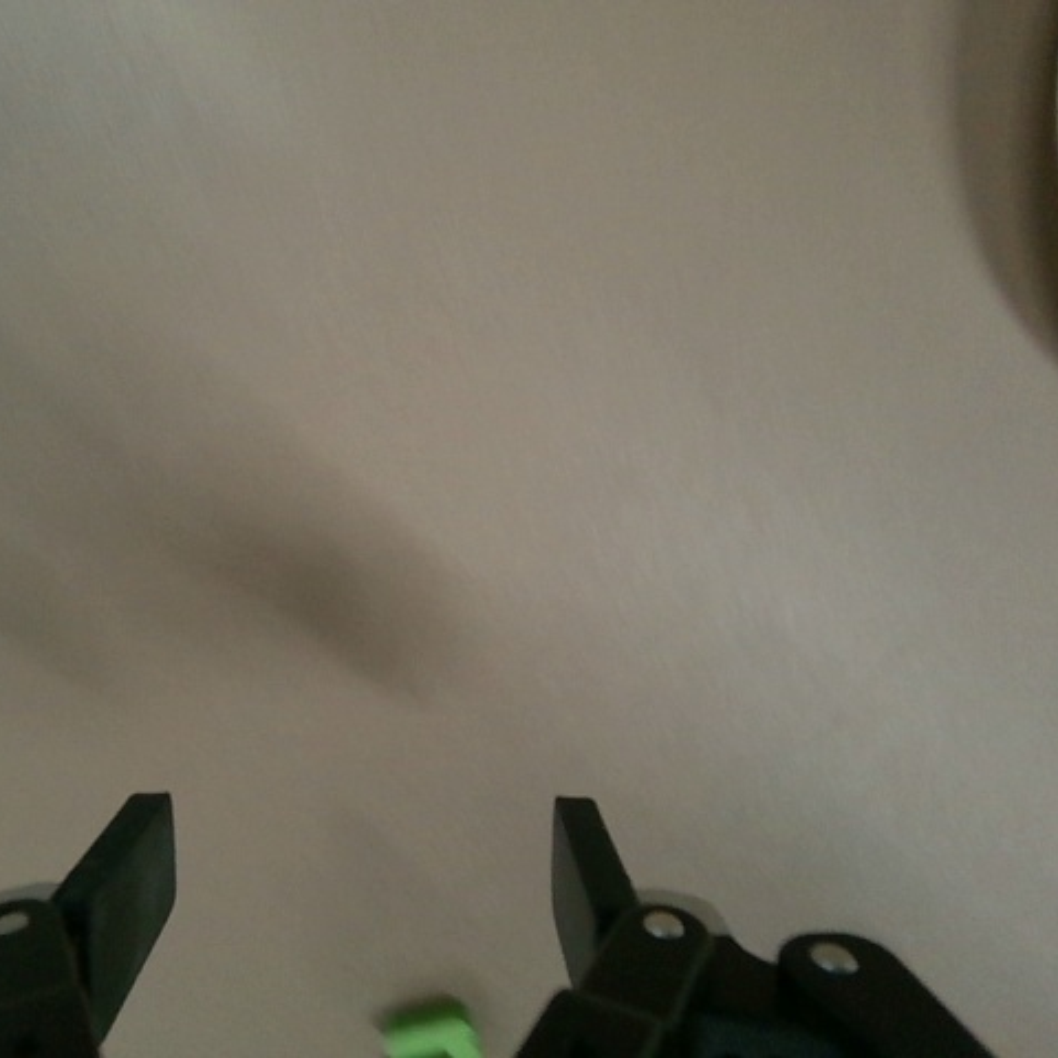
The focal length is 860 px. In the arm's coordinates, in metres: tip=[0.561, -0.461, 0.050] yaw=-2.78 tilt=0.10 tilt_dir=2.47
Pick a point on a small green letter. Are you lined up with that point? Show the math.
Small green letter: pixel (428, 1026)
Going straight down, the gripper lands at: (363, 744)
Gap right in the picture ≈ 0.015 m
Gap up in the picture ≈ -0.081 m
Picture right, in the arm's axes = (cos(yaw), sin(yaw)) = (cos(-2.78), sin(-2.78)) = (-0.935, -0.354)
Picture up, in the arm's axes = (-sin(yaw), cos(yaw)) = (0.354, -0.935)
Move = gap right × picture right + gap up × picture up = 0.015 × (-0.935, -0.354) + (-0.081) × (0.354, -0.935) = (-0.043, 0.070) m
Target = tip + move = (0.561, -0.461) + (-0.043, 0.070) = (0.518, -0.391) m
Distance to move = √((-0.043)² + 0.070²) = 0.082 m
Lined up (within 0.02 m)? 0.082 ≥ 0.02, so no
